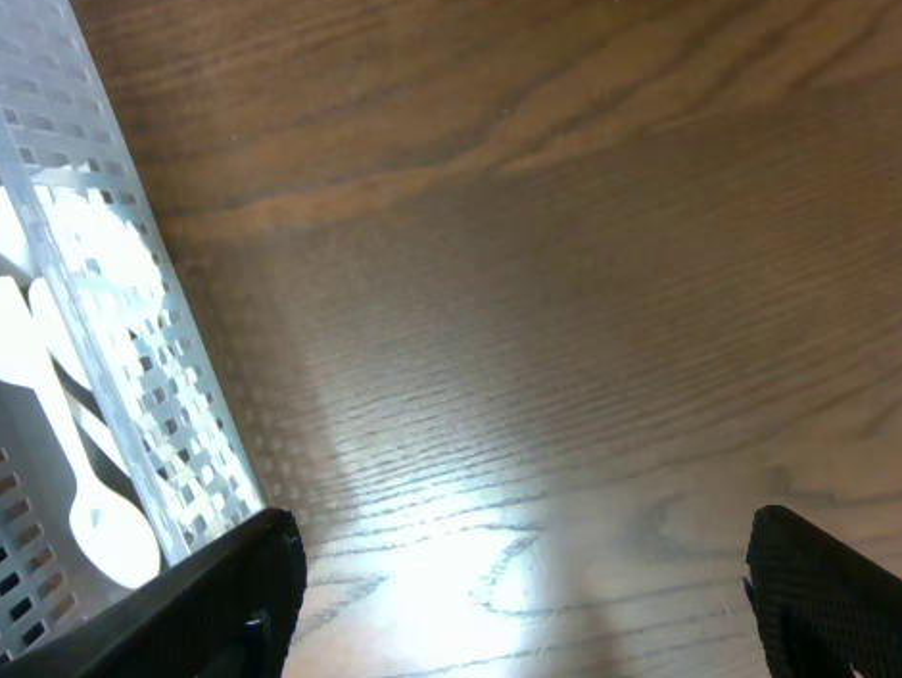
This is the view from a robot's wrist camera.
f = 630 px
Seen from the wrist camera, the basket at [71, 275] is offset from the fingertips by 0.151 meters left.
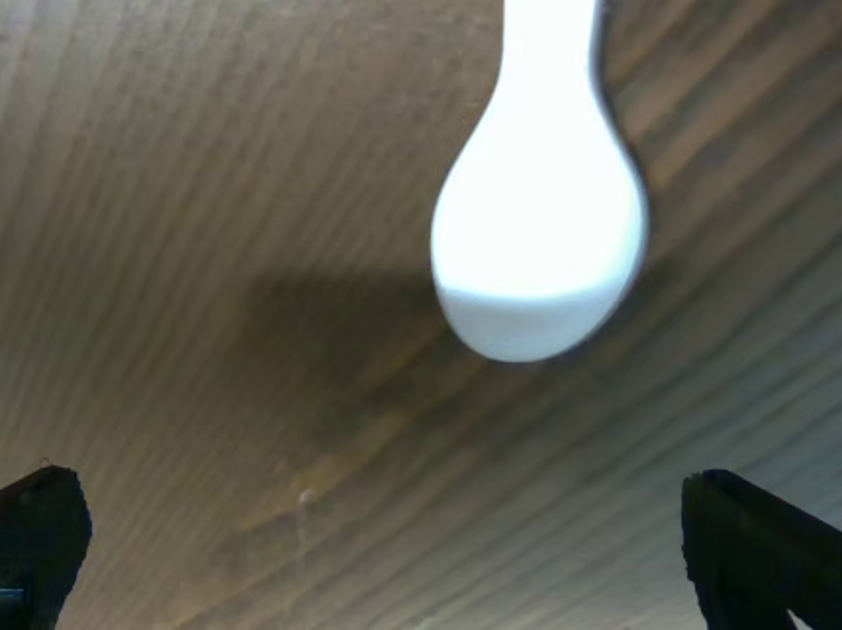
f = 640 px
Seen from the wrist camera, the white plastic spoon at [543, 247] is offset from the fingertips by 0.031 meters right.
